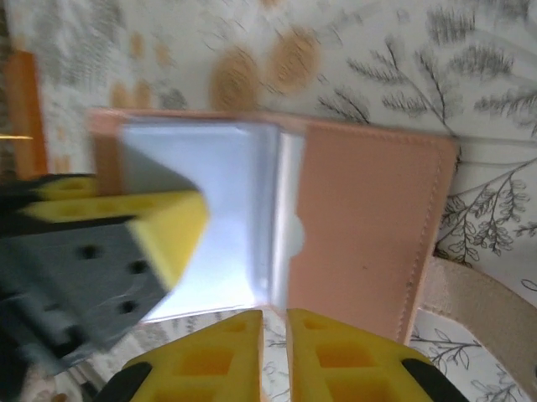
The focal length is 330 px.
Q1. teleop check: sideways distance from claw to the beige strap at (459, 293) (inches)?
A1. 2.5 inches to the right

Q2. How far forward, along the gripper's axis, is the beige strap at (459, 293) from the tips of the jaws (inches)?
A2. around 0.7 inches

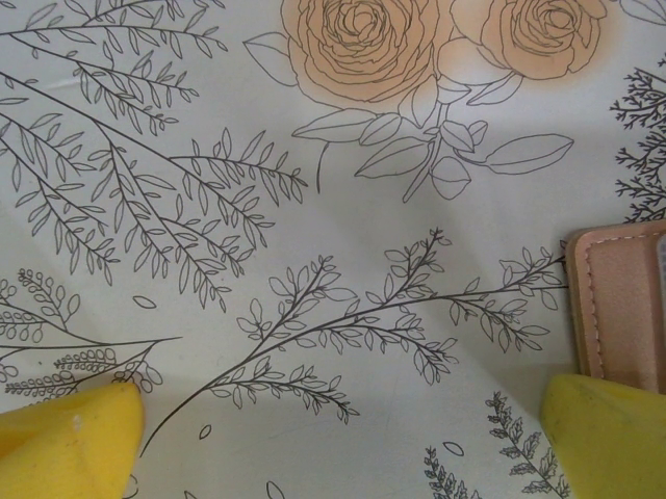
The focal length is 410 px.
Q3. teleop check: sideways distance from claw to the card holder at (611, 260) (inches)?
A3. 2.3 inches to the right

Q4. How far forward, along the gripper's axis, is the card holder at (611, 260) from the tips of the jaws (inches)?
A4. around 0.4 inches

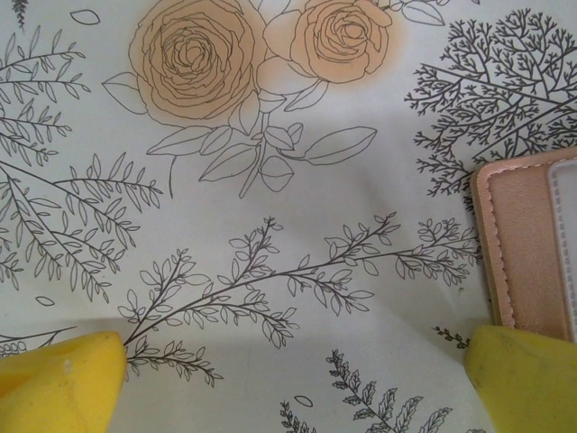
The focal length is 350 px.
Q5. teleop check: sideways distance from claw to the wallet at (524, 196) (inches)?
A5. 2.2 inches to the right

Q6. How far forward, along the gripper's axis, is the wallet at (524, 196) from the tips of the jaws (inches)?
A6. around 0.5 inches

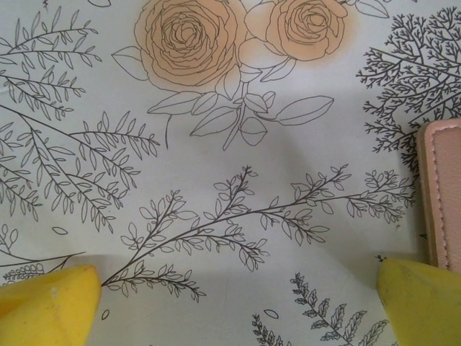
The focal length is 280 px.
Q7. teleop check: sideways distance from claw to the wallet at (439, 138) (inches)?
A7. 2.5 inches to the right

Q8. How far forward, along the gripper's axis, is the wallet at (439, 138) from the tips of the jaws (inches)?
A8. around 0.5 inches

